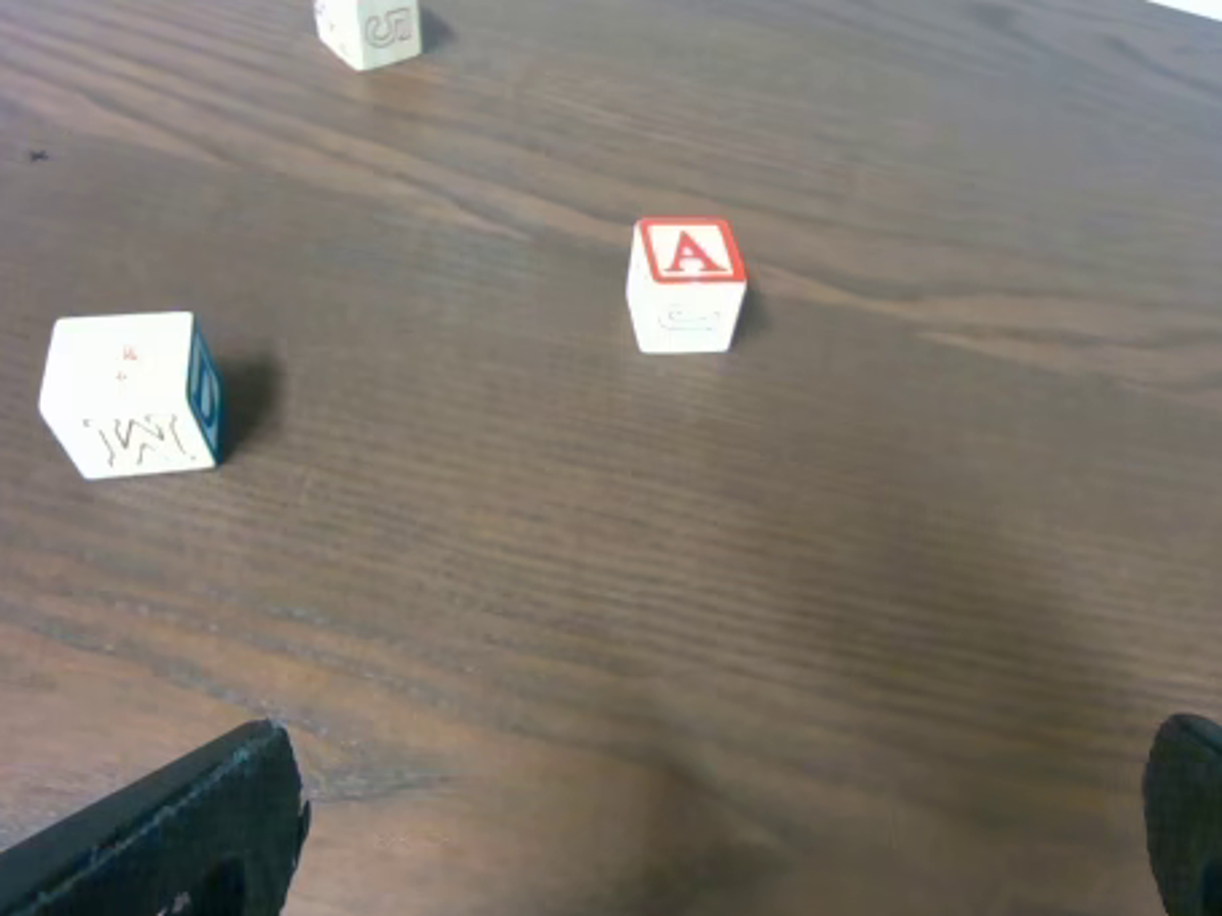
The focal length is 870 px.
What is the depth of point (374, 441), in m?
0.24
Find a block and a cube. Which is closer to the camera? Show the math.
Block: pixel (130, 404), depth ≈ 20.3 cm
Cube: pixel (350, 28), depth ≈ 32.7 cm
Depths: 20.3 < 32.7
Answer: block
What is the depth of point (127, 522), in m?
0.21
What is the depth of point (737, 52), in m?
0.40
